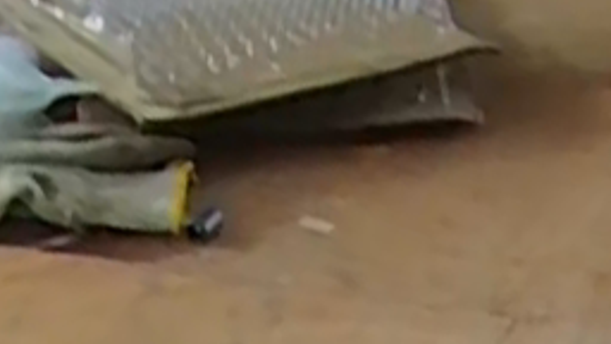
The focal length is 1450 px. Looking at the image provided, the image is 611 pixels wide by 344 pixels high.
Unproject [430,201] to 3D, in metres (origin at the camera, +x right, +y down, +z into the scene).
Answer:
(0.069, 0.016, 0.798)

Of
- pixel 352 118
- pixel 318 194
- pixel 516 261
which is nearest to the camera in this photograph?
pixel 516 261

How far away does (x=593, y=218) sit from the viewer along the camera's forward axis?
772 millimetres

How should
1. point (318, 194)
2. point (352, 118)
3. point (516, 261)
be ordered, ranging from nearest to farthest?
1. point (516, 261)
2. point (318, 194)
3. point (352, 118)

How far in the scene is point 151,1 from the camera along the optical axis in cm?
99.1

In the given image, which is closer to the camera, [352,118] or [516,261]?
[516,261]

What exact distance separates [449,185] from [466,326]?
0.214 m

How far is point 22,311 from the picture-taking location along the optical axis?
64.6cm

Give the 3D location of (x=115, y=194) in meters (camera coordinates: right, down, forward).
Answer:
(-0.101, 0.012, 0.772)

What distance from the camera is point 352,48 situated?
898 millimetres

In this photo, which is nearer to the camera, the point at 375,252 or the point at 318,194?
the point at 375,252

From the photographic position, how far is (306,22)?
0.925 m

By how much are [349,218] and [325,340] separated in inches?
7.65

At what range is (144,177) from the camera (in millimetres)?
792

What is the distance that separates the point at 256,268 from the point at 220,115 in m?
0.175

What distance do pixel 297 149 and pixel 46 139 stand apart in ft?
0.506

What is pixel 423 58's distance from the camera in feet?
2.963

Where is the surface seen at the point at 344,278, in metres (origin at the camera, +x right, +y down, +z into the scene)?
(0.019, 0.052, 0.702)

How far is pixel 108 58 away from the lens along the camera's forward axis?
911 mm

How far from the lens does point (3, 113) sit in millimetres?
825

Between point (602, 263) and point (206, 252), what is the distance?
0.201m

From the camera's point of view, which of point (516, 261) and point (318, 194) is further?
point (318, 194)

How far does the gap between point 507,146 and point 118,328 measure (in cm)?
33.2
